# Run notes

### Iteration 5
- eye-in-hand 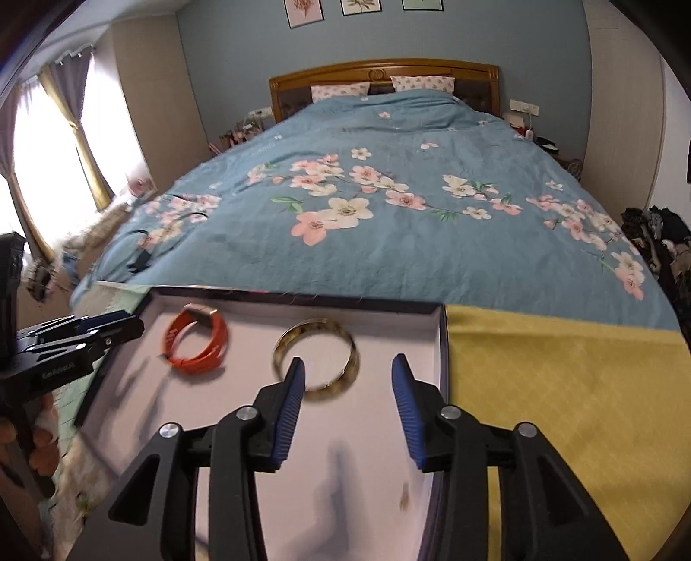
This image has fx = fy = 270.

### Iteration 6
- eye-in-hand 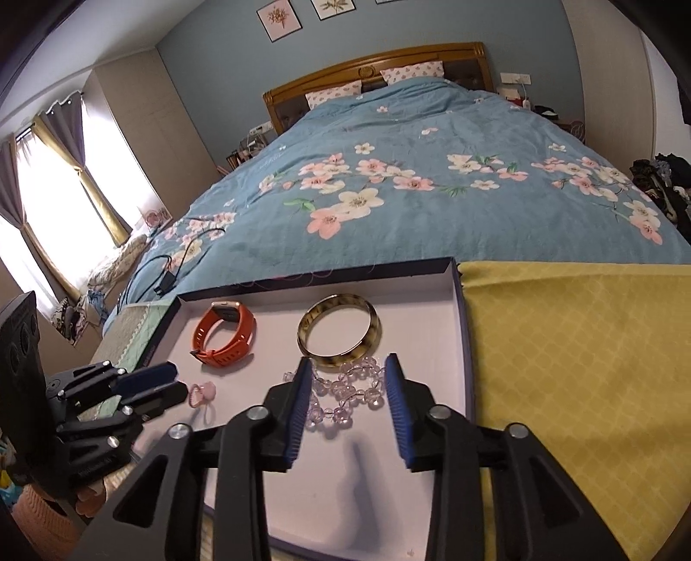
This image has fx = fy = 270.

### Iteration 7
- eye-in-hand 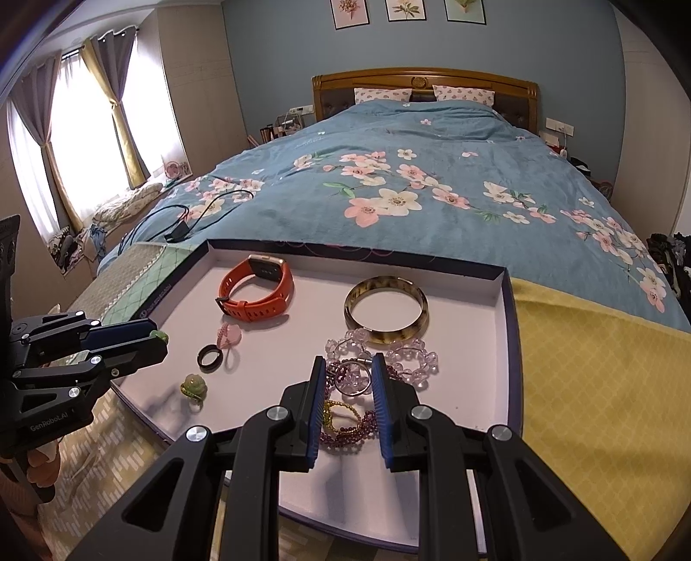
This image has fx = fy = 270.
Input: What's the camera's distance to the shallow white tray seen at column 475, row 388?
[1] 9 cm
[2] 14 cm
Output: [2] 14 cm
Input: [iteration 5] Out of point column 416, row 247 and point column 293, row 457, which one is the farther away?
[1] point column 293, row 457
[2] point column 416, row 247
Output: [2] point column 416, row 247
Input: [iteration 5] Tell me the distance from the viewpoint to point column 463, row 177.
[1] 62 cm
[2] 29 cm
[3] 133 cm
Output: [1] 62 cm
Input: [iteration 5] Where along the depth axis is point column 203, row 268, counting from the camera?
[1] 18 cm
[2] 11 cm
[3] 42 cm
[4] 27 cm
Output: [3] 42 cm
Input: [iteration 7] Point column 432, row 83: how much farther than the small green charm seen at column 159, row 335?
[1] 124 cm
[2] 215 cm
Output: [1] 124 cm
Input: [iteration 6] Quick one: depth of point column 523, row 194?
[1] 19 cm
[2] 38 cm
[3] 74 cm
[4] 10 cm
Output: [2] 38 cm
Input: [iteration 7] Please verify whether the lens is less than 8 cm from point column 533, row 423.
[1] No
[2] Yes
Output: [1] No
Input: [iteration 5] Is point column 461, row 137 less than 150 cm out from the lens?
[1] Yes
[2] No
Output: [1] Yes
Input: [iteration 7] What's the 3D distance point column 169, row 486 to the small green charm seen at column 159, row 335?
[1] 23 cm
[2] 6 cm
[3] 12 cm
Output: [3] 12 cm
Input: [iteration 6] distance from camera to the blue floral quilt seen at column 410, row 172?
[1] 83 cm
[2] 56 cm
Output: [2] 56 cm
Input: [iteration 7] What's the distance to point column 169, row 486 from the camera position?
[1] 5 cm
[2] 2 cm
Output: [1] 5 cm
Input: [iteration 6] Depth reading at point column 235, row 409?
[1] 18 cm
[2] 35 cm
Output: [1] 18 cm
